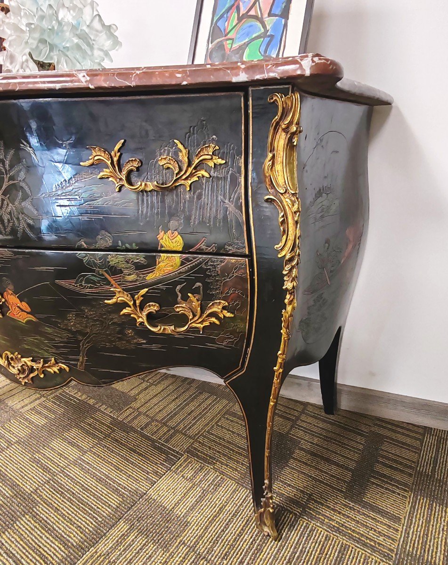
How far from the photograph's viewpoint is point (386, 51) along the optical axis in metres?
0.95

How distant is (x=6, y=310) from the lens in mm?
833

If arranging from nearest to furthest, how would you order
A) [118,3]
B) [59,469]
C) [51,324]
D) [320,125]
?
[320,125], [51,324], [59,469], [118,3]

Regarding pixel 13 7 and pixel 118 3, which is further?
pixel 118 3

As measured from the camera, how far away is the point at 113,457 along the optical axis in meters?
1.03

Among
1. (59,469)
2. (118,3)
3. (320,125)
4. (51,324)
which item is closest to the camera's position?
(320,125)

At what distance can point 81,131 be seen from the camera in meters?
0.69

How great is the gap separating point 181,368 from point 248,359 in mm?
680

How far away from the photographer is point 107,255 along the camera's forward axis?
2.40ft

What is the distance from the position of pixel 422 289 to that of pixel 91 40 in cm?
93

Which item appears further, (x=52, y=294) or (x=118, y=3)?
(x=118, y=3)

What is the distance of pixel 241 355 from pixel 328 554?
40cm

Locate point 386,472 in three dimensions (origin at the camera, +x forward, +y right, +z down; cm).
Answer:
(97, 36, 42)

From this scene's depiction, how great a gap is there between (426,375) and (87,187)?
0.93 meters

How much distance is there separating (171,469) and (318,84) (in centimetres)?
83

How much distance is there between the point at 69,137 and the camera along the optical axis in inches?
27.3

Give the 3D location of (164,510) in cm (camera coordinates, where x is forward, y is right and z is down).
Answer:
(88, -12, 46)

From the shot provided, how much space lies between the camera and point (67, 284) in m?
0.77

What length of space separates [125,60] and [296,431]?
1098 mm

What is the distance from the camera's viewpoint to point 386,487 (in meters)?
0.93

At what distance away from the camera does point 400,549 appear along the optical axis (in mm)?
792

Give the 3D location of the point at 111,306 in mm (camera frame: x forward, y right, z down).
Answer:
(768, -198, 42)

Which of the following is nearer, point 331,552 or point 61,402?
point 331,552
